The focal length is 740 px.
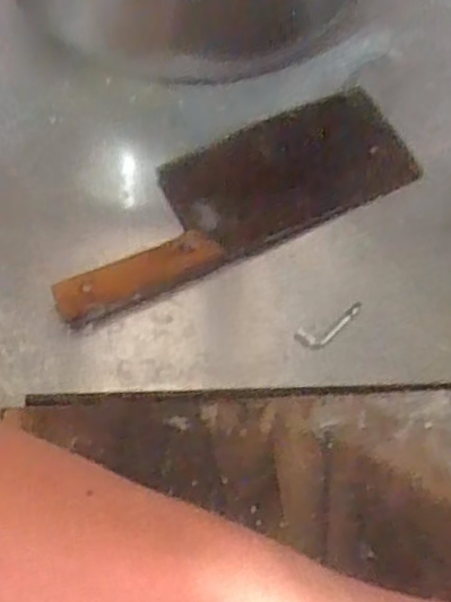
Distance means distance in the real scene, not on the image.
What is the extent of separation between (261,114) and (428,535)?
1.083 ft

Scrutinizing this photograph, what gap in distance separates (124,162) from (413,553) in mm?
342

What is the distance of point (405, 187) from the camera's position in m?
0.563

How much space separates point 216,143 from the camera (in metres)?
0.571

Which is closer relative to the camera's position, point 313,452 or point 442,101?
point 313,452

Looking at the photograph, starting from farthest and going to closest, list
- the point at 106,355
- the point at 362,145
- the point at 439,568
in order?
the point at 362,145, the point at 106,355, the point at 439,568

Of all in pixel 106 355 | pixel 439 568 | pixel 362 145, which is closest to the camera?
pixel 439 568

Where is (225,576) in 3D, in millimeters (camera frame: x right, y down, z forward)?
(0, 108, 283)

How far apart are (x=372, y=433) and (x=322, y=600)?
0.178m

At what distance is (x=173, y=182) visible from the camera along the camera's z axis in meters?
0.560

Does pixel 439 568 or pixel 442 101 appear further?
pixel 442 101

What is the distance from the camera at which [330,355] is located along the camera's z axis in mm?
514

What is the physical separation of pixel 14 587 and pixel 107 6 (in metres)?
0.436

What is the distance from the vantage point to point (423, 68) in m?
0.594

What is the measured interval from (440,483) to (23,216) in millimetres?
340

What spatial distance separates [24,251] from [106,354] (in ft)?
0.342

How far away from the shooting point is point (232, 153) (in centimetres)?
56.4

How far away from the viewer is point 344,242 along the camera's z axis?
54.5 centimetres

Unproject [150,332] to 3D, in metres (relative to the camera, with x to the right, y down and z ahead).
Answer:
(-0.052, 0.022, 0.511)

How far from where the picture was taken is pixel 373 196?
0.558 metres

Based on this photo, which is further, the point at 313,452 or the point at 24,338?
the point at 24,338

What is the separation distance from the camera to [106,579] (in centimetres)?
28.3

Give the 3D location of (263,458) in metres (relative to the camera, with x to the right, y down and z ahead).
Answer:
(0.023, 0.095, 0.444)
